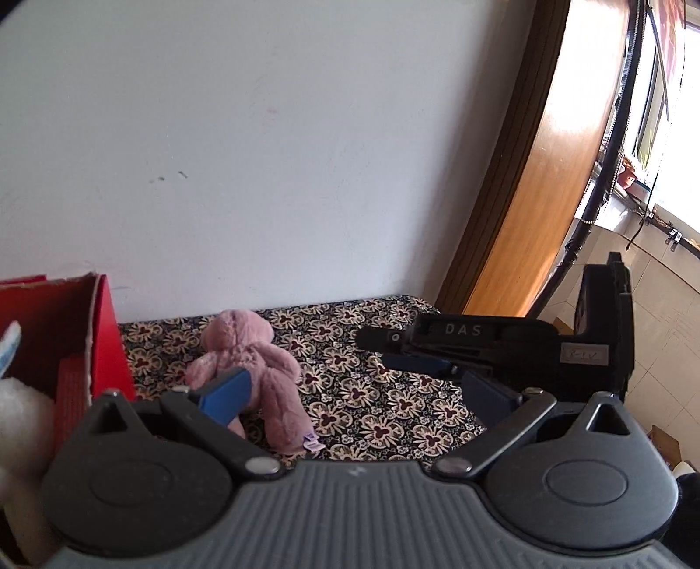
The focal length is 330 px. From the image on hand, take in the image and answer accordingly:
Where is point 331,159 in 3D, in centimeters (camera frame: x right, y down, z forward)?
(-3.1, -14.6, 33.9)

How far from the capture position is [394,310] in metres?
0.51

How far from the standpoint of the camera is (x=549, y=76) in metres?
0.33

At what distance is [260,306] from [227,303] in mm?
46

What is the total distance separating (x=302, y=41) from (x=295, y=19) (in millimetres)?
26

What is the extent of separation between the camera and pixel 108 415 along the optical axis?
6.9 centimetres

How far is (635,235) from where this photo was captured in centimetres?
107.6

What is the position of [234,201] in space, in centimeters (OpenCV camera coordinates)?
(-13.1, -9.5, 31.4)

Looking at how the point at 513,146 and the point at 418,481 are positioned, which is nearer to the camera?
the point at 418,481

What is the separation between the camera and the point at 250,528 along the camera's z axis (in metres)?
0.04

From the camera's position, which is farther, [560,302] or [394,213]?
[560,302]

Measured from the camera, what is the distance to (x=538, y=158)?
0.41 meters

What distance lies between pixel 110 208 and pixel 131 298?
4.42 inches

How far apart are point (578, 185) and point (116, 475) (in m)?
0.74

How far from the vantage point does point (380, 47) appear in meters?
0.28

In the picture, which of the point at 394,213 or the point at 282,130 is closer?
the point at 282,130

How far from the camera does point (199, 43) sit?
7.87 inches

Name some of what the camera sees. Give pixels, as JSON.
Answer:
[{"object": "small pale sticker", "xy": [584, 353]}, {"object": "pink plush toy", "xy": [250, 363]}]
